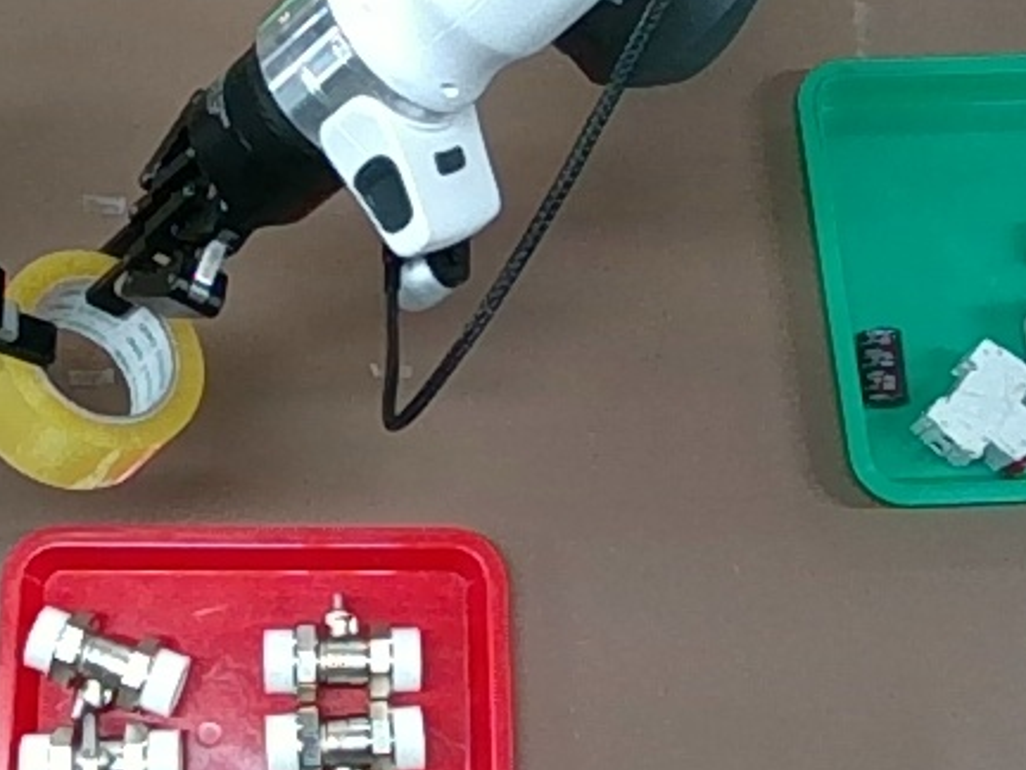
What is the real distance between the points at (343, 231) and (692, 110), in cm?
28.3
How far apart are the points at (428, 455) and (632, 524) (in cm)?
14.8
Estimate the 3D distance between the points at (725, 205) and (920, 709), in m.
0.38
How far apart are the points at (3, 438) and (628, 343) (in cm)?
51.3
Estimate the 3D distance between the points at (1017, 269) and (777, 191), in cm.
17.8
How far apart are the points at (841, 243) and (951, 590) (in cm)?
25.2
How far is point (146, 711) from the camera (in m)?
1.00
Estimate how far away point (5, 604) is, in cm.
102.8
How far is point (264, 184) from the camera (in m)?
0.68
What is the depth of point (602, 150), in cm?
116.0
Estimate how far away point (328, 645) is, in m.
1.00
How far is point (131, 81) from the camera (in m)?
1.18
